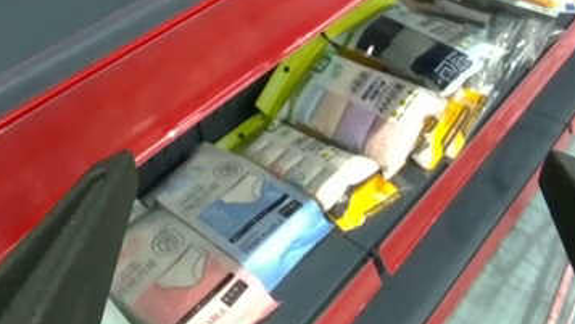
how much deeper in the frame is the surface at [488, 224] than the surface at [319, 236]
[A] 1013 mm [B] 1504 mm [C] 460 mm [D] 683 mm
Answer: C
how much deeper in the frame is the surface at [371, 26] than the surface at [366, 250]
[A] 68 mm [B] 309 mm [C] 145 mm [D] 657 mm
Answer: C
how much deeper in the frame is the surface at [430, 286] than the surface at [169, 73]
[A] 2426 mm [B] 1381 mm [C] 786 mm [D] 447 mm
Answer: C
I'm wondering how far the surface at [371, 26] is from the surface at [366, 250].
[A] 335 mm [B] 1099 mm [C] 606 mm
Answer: A
